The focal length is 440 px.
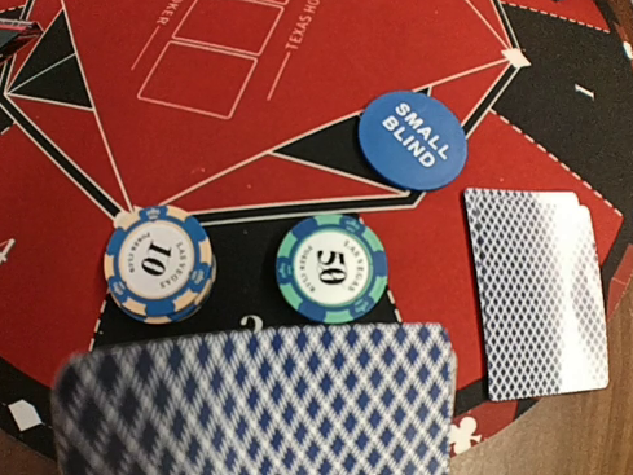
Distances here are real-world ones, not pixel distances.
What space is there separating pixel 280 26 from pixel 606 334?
0.21 meters

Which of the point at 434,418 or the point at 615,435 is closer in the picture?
the point at 434,418

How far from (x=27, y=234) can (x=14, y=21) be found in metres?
0.13

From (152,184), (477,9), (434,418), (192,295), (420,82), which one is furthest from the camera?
(477,9)

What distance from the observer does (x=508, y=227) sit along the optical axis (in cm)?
17.3

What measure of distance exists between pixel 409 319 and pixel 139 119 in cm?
14.0

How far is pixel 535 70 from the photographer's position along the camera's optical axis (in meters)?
0.20

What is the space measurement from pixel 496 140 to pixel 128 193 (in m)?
0.16

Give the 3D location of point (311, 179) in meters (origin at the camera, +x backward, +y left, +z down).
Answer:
(-0.173, 0.002, -0.023)

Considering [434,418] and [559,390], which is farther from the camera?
[559,390]

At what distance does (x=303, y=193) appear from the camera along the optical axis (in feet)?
0.56

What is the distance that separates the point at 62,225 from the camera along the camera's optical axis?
0.523 feet

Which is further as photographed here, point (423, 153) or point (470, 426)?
point (423, 153)

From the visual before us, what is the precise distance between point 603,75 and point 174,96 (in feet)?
0.78

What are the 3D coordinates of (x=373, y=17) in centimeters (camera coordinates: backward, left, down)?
(-20.3, -2.8, -11.3)

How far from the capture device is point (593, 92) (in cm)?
20.6

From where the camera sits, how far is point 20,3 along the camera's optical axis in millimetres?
194

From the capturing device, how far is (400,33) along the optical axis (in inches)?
7.92

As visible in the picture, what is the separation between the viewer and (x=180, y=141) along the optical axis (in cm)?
17.4

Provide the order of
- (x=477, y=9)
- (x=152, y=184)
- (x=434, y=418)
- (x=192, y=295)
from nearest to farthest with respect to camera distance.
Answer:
(x=434, y=418), (x=192, y=295), (x=152, y=184), (x=477, y=9)

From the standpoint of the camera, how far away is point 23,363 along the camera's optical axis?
0.466 ft

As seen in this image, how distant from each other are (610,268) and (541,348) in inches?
2.33

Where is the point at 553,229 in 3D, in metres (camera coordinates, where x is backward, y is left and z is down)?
(-0.174, -0.105, -0.005)
